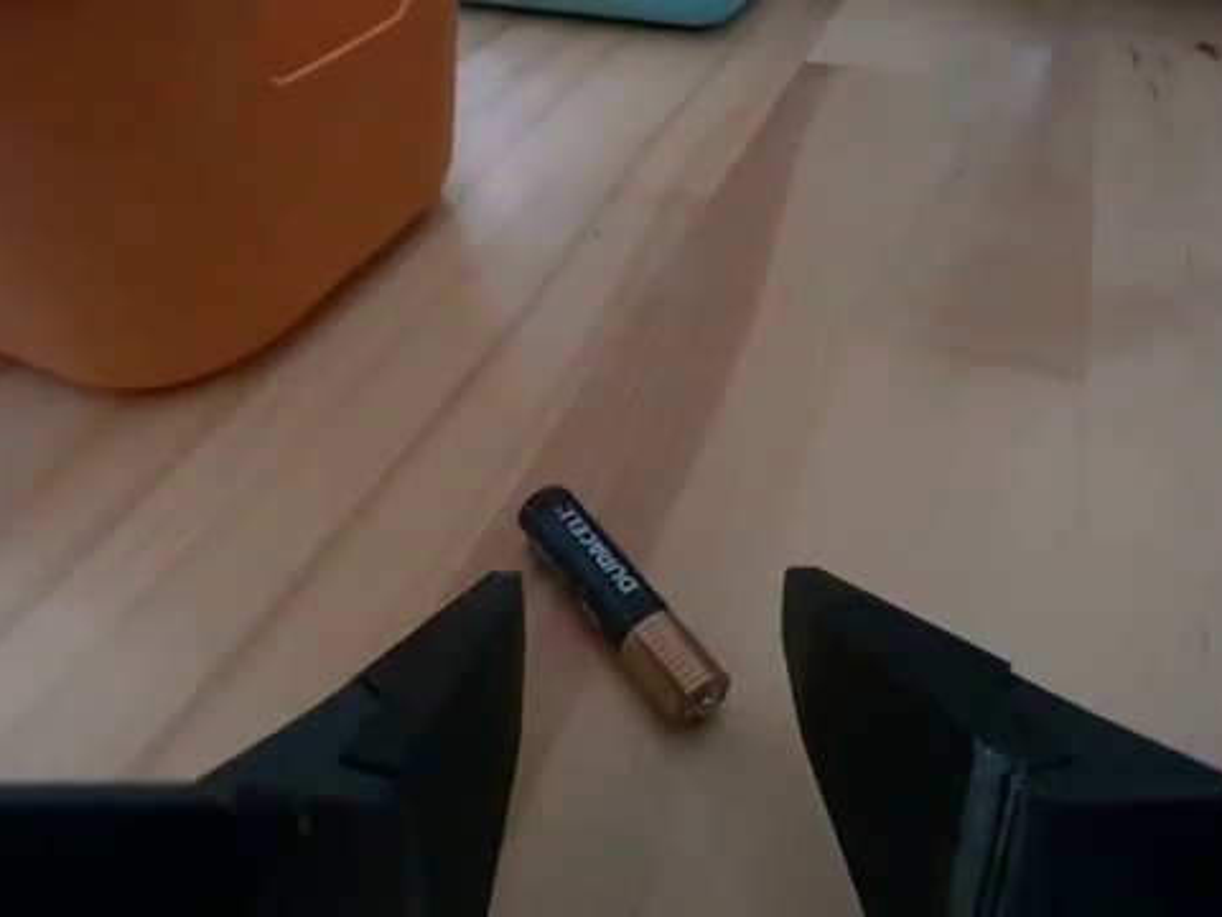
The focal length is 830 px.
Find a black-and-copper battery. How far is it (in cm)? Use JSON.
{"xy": [678, 673], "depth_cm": 11.2}
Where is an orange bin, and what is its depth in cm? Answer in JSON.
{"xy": [90, 179], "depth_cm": 12.7}
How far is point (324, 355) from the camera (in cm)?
17.7
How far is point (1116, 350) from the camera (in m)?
0.170
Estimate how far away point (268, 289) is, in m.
0.165
